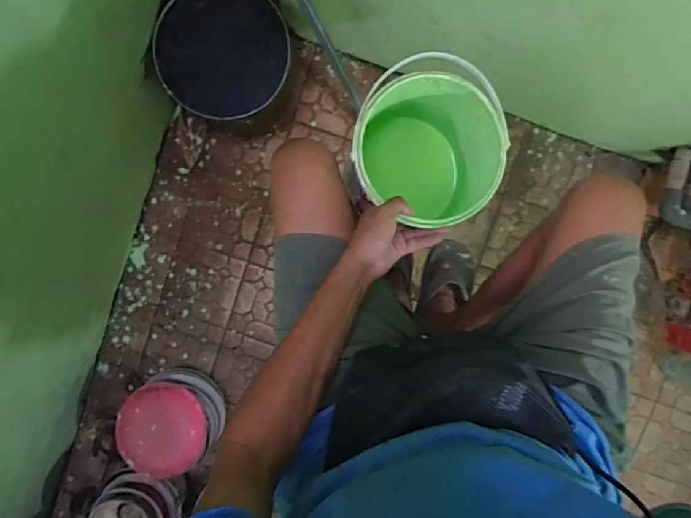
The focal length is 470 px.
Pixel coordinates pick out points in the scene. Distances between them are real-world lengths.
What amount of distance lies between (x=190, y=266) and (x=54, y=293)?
1.244ft

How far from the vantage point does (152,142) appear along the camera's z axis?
1216 mm

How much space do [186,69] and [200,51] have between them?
0.175 ft

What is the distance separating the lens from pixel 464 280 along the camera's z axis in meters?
0.957

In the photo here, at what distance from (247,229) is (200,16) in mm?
535

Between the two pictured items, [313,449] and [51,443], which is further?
[51,443]

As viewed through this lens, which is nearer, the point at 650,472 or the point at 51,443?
the point at 51,443

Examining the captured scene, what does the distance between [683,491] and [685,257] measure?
68.0 centimetres

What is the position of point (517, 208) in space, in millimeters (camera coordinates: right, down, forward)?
(469, -137, 1287)

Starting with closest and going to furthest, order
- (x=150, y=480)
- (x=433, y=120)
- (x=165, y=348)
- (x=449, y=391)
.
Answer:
(x=449, y=391), (x=433, y=120), (x=150, y=480), (x=165, y=348)

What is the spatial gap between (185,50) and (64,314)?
664 mm

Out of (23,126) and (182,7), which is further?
(182,7)

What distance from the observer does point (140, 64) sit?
1027 mm

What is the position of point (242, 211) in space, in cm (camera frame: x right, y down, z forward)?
(-28.9, -13.4, 132.3)

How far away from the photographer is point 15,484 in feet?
3.665

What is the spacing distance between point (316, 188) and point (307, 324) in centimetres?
16.9

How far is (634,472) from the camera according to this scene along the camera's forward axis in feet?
4.529

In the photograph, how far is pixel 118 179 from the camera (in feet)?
3.583

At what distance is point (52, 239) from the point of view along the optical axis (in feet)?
3.100

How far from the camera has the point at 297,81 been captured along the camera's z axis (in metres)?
1.273

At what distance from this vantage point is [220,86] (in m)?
1.095

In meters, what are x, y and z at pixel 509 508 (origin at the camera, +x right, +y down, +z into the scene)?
(0.110, 0.168, 0.317)

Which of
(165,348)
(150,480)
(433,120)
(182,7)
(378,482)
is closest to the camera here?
(378,482)
